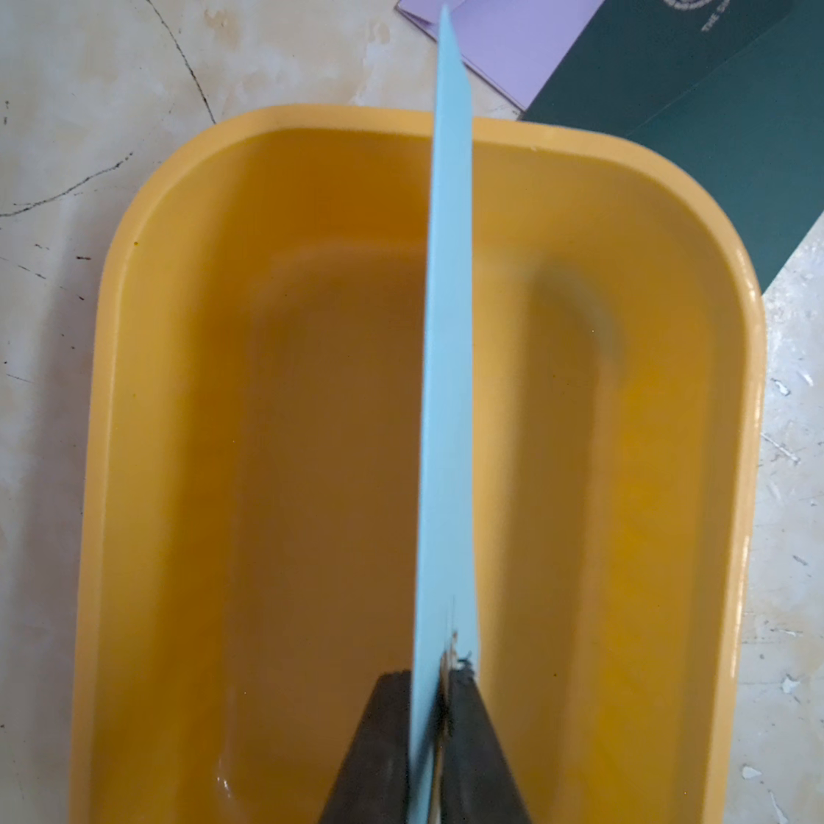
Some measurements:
To aim directly at the lilac envelope @ column 517, row 34, the end effector must shift, in its own camera frame, up.
Compared with the fingertips, the lilac envelope @ column 517, row 34 sits off to the side by 3.8 centimetres to the right.
Looking down the gripper's axis, the fingertips are behind the lilac envelope @ column 517, row 34 by 16.4 centimetres.
